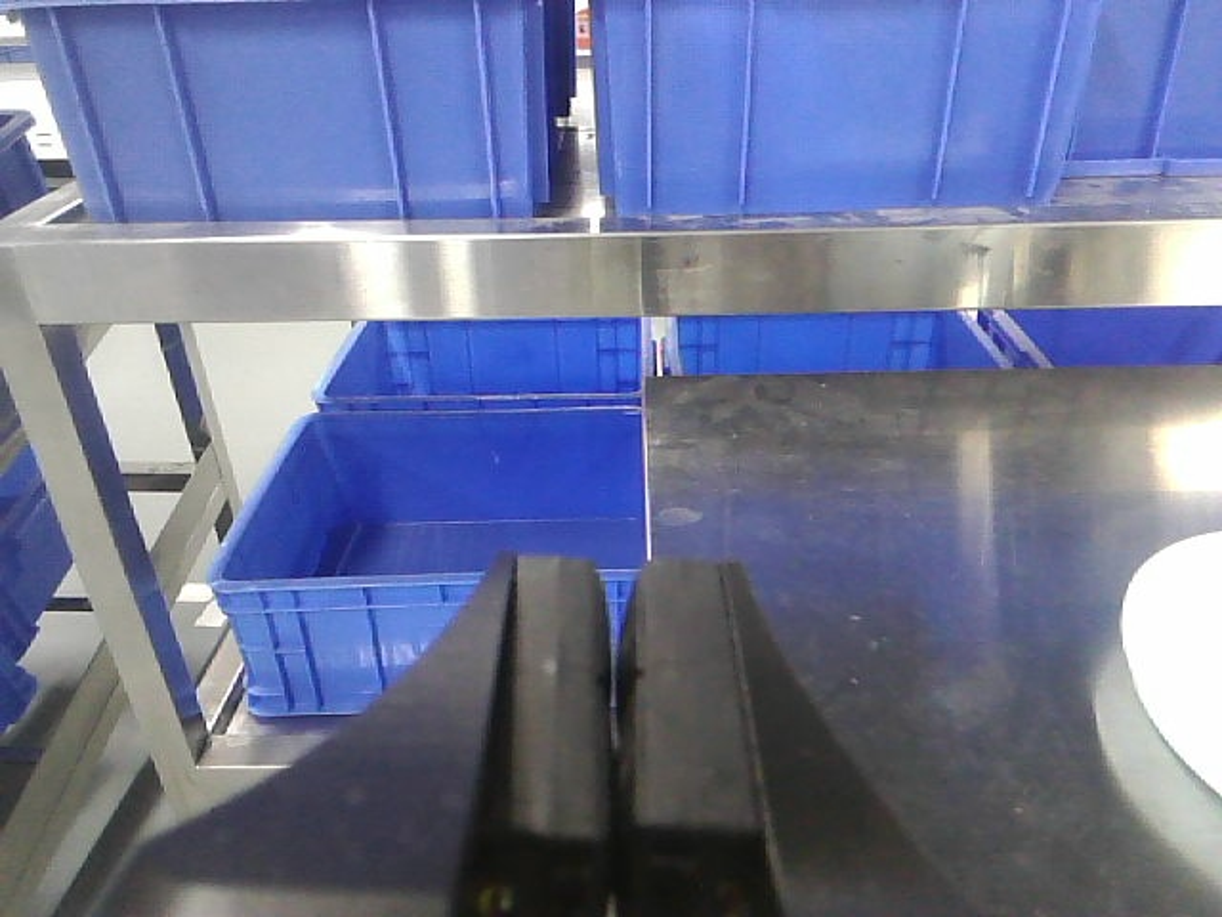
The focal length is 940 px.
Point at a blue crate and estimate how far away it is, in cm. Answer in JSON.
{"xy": [201, 109], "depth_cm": 63.0}
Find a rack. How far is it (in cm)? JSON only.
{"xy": [1117, 243], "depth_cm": 60.0}
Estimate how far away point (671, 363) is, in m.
1.210
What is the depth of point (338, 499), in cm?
122.1
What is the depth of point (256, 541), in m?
0.980
